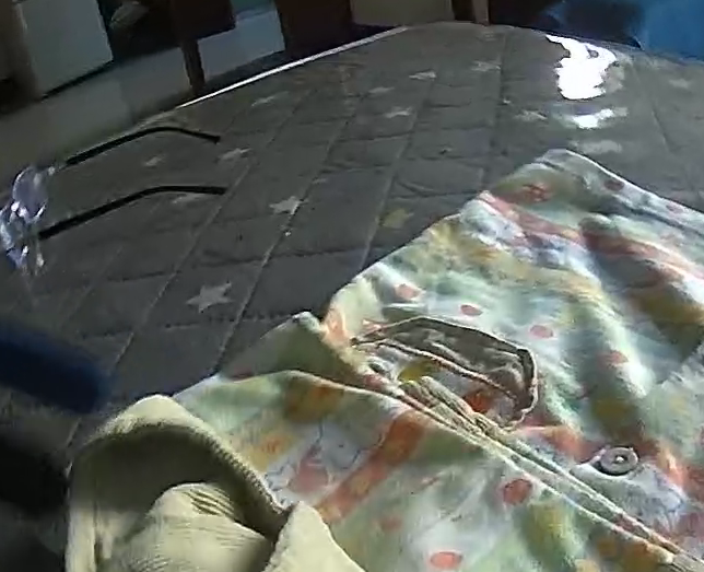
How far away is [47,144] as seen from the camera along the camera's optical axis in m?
3.548

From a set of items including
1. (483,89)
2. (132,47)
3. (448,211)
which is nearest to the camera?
(448,211)

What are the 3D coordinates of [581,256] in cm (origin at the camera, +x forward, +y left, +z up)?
(36.9, -10.5, 1.6)

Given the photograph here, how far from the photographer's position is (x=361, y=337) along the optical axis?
33.2 centimetres

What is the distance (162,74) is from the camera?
13.320 feet

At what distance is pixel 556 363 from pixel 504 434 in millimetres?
48

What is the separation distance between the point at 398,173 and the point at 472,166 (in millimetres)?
45

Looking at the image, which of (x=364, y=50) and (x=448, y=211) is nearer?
(x=448, y=211)

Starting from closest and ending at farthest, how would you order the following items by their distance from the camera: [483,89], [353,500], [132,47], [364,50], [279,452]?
[353,500], [279,452], [483,89], [364,50], [132,47]

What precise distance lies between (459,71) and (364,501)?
0.502 m

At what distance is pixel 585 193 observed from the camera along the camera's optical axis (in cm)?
40.5

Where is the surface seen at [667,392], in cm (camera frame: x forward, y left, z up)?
(26.9, -11.1, -3.5)

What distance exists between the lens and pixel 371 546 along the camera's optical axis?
222 millimetres

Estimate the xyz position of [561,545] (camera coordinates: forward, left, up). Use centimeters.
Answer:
(21.4, -5.9, -7.2)

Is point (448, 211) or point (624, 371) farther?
point (448, 211)

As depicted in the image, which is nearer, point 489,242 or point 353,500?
point 353,500

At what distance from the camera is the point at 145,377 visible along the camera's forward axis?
1.163 ft

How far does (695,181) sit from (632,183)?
37 millimetres

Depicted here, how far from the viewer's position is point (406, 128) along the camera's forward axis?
56.1cm

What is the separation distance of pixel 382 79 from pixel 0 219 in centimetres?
33.3

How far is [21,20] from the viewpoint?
4.113 metres

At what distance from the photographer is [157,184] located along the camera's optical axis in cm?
57.3

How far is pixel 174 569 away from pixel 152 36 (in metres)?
4.823
